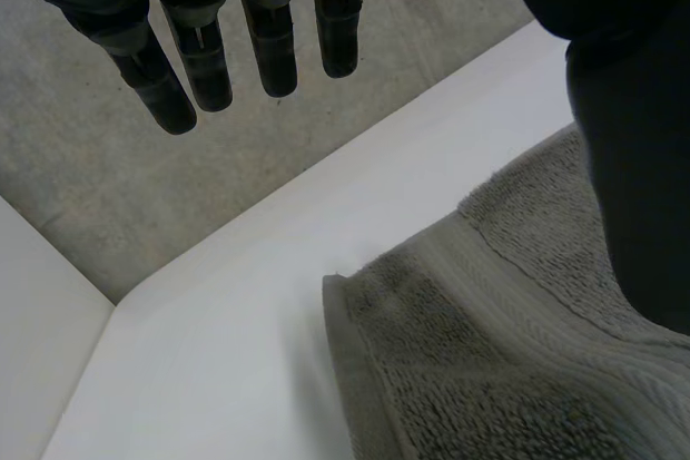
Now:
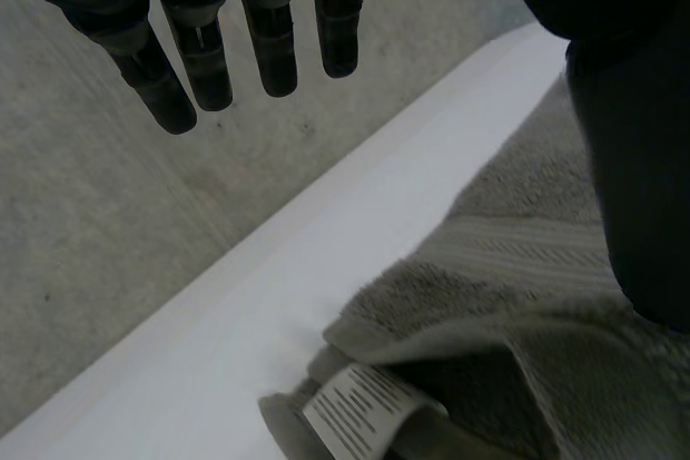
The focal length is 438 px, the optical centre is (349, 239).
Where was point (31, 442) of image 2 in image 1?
[277, 215]
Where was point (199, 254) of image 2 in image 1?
[407, 84]
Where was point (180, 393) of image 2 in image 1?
[441, 176]
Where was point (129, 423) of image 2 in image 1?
[389, 197]
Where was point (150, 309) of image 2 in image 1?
[358, 129]
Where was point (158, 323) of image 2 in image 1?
[373, 139]
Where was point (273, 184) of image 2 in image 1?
[488, 19]
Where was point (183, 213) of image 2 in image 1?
[399, 38]
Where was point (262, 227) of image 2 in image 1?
[472, 64]
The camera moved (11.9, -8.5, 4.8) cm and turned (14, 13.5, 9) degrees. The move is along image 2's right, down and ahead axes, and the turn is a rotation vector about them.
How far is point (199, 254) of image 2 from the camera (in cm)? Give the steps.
In image 1: (407, 84)
Lens distortion: small
With the camera's turn undone = (407, 84) rotated by (-14, -13.5, -9) degrees = (287, 198)
Parallax in x = 287 - 199 = 88 px
Pixels from centre = 287 - 349 = -62 px
Depth = (focal length · move right - pixels from centre · move ahead) / parallax = (438 · 11.9 - (-62) · 4.8) / 88 = (5212.2 - (-297.6)) / 88 = 5509.8 / 88 = 62.6 cm
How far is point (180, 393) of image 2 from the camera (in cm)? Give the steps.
In image 1: (441, 176)
Lens distortion: small
With the camera's turn undone = (441, 176) rotated by (-14, -13.5, -9) degrees = (334, 279)
Parallax in x = 334 - 180 = 154 px
Pixels from centre = 334 - 349 = -15 px
Depth = (focal length · move right - pixels from centre · move ahead) / parallax = (438 · 11.9 - (-15) · 4.8) / 154 = (5212.2 - (-72)) / 154 = 5284.2 / 154 = 34.3 cm
